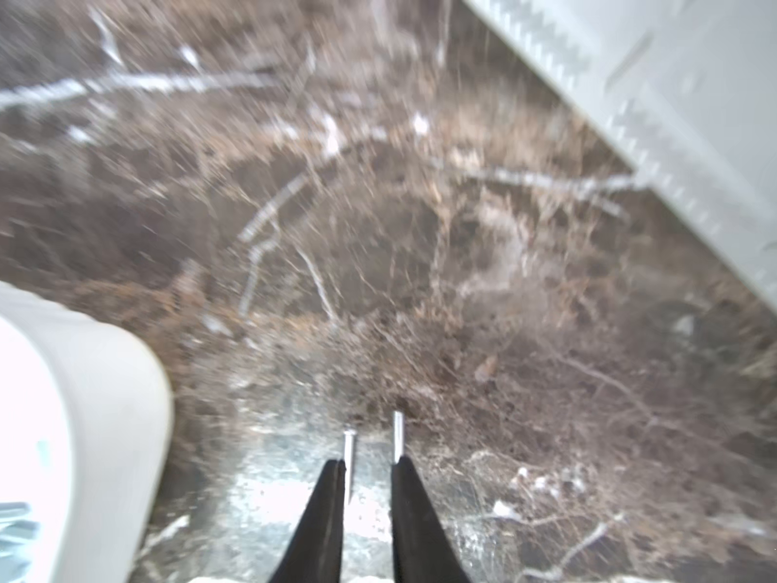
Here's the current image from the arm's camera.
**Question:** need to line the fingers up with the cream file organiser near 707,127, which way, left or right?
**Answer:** right

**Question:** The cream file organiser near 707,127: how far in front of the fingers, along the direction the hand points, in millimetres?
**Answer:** around 60 mm

